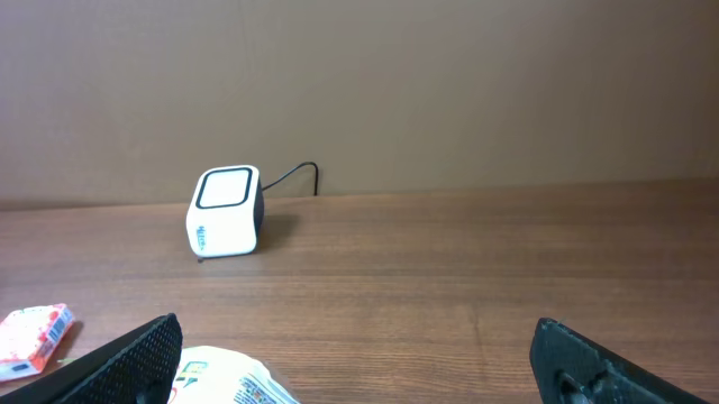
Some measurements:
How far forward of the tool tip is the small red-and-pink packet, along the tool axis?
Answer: The forward distance from the fingertips along the gripper's axis to the small red-and-pink packet is 7.8 inches.
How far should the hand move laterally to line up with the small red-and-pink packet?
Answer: For the fingers to line up with the small red-and-pink packet, the hand should shift 12.5 inches left.
